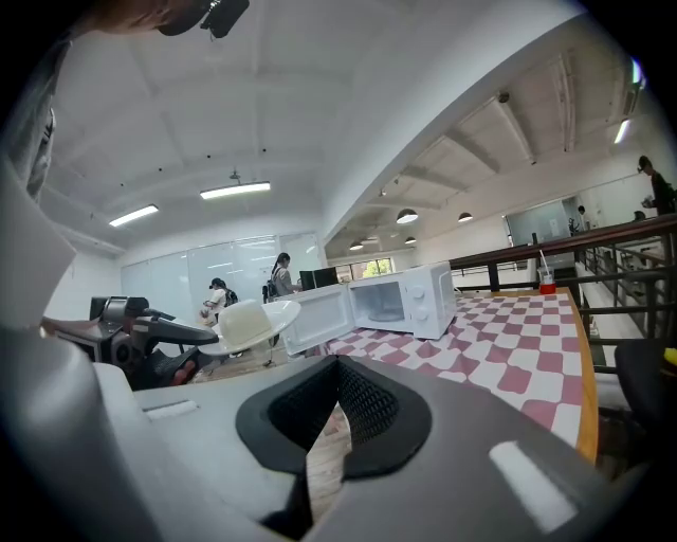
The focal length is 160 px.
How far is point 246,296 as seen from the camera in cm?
327.3

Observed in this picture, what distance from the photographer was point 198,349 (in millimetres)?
153

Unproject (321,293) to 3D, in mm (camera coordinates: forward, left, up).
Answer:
(728, 81, -91)

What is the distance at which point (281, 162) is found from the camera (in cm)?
277.5

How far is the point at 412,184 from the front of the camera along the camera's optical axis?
4077mm

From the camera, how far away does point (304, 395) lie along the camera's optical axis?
72 millimetres

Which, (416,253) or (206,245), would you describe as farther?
(416,253)

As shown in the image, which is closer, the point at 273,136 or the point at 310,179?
the point at 273,136

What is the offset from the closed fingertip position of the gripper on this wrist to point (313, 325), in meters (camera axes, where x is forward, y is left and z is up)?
(0.588, 0.105, -0.177)

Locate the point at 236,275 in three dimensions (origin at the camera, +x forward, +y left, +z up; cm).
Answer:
(323.4, 228.5, -3.8)

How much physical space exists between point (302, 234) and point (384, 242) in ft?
10.65

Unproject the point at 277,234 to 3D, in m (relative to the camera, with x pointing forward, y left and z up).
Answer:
(3.565, 1.429, 0.928)

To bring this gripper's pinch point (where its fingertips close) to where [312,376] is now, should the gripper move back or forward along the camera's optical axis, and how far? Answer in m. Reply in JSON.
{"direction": "back", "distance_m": 0.027}

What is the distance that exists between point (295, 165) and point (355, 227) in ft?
9.92

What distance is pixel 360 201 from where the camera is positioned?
2.33 m

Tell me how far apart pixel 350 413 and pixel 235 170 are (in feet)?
9.44

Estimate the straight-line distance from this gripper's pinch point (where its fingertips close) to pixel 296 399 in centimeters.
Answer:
4.3

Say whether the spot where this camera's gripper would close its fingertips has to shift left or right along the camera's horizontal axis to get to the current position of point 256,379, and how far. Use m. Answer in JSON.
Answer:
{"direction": "left", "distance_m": 0.037}

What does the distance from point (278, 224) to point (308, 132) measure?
207.1 centimetres

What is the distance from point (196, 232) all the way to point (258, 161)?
2157 millimetres

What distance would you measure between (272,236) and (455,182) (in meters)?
5.83

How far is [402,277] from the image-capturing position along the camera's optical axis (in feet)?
1.89

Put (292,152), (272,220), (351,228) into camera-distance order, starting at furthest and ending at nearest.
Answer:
(351,228) → (272,220) → (292,152)

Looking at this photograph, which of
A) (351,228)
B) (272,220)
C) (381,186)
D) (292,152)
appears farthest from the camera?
(351,228)

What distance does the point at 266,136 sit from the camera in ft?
7.13

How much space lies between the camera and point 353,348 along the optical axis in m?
0.59
